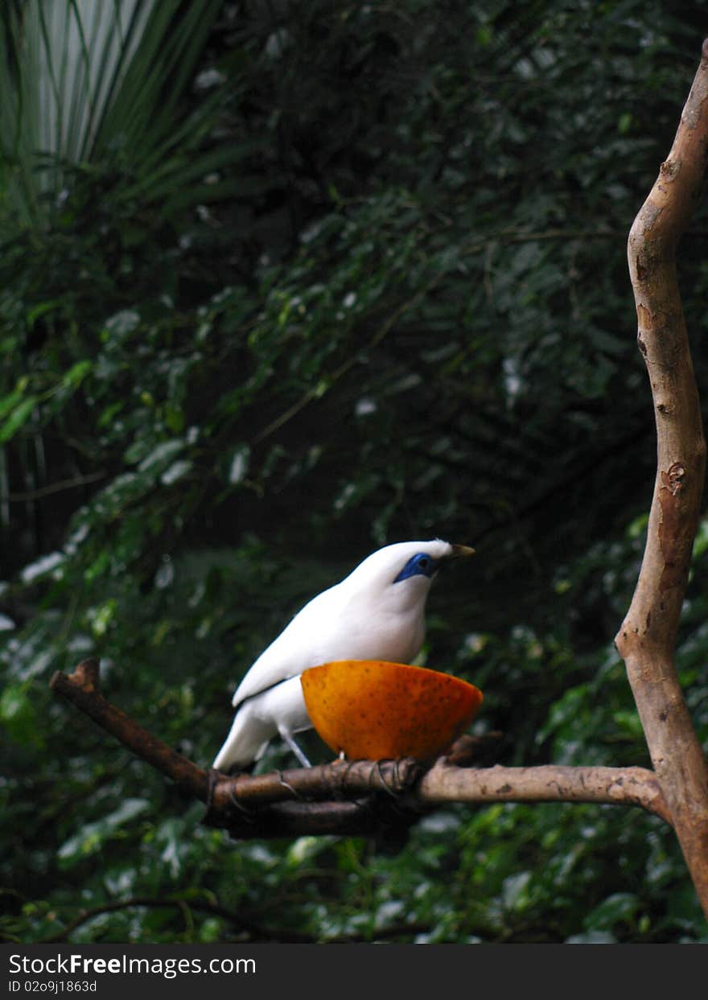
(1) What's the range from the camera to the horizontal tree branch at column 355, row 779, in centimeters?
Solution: 114 cm, roughly.
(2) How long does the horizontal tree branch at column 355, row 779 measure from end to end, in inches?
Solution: Estimated 17 in.
